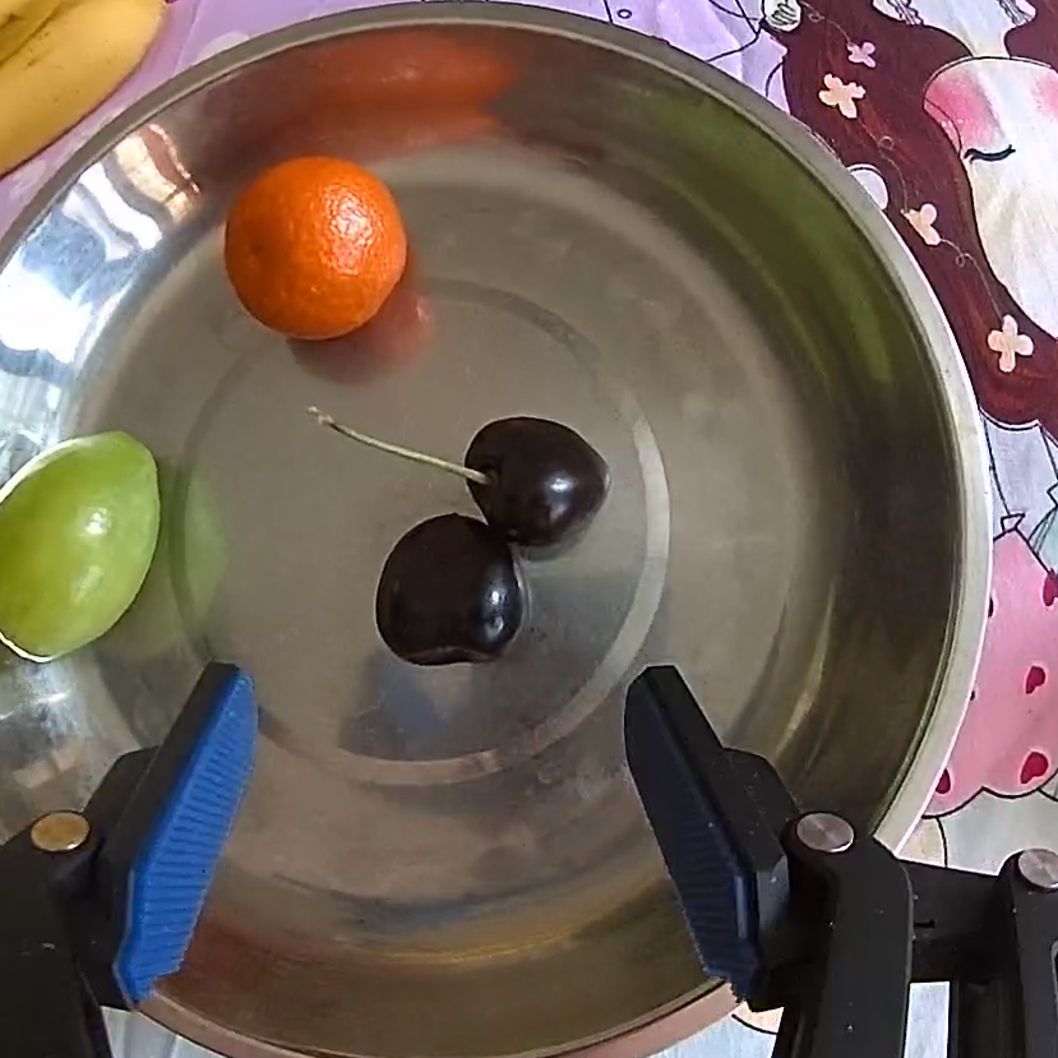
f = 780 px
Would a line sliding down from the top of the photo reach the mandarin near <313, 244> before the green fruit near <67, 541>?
Yes.
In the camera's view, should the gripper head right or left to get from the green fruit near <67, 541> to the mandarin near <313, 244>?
Right.
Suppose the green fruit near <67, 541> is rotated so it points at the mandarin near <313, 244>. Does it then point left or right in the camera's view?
Right.
